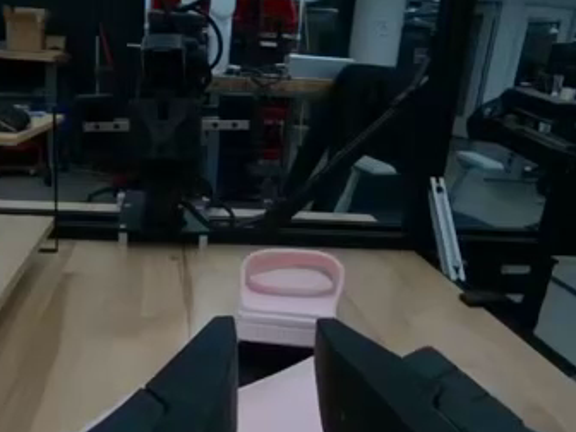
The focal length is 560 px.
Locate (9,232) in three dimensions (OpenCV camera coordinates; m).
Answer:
(-0.320, 0.018, 0.605)

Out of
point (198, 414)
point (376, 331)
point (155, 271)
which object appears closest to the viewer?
point (198, 414)

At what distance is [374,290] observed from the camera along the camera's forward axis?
68.5cm

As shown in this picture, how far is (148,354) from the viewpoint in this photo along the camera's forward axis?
47.8 centimetres

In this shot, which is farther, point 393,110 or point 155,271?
point 393,110

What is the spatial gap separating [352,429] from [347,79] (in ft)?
9.01

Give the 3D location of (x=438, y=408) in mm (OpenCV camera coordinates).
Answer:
(18, 24, 69)

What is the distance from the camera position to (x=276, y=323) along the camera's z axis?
16.59 inches

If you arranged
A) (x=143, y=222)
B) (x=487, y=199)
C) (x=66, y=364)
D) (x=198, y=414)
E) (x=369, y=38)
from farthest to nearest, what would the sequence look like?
(x=369, y=38) > (x=487, y=199) > (x=143, y=222) > (x=66, y=364) > (x=198, y=414)

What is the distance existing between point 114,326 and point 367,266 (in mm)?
372

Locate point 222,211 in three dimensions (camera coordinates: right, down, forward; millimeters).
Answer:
(-103, -5, 848)

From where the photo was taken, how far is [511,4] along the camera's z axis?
16.878 ft

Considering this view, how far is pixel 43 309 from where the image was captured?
532 millimetres

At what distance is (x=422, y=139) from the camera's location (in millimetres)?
815

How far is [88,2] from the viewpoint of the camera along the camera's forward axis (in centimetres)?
435.2

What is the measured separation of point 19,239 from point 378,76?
2.37m

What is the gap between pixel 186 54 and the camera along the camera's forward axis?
0.58 m

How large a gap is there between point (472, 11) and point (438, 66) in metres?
0.07

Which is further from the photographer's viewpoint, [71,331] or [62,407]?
[71,331]

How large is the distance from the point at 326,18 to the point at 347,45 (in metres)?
0.29

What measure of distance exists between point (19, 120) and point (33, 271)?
1646 mm

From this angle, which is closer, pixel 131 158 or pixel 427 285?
pixel 131 158

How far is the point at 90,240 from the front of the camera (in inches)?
29.10
